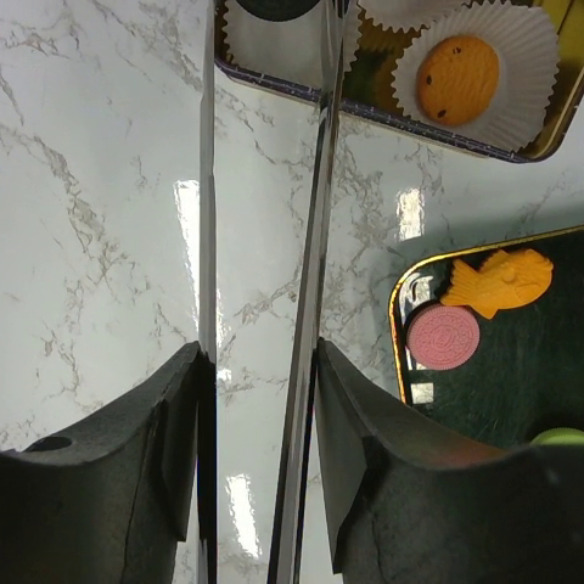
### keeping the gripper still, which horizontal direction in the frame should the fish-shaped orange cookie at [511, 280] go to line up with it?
left

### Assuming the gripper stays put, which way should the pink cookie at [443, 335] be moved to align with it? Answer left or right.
left

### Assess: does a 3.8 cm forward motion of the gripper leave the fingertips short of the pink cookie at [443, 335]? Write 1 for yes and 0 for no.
1

